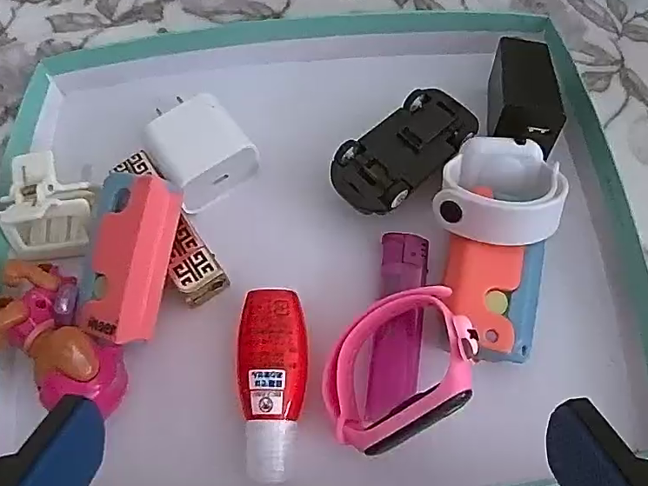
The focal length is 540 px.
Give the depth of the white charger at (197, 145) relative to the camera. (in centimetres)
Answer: The depth is 23.5 centimetres.
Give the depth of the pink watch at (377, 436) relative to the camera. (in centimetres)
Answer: The depth is 18.1 centimetres.
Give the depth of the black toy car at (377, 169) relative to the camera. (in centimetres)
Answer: The depth is 23.2 centimetres.
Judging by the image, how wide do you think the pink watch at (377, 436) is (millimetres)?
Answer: It measures about 63 millimetres.
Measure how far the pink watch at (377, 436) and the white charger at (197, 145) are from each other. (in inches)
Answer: Somewhere around 5.7 inches.
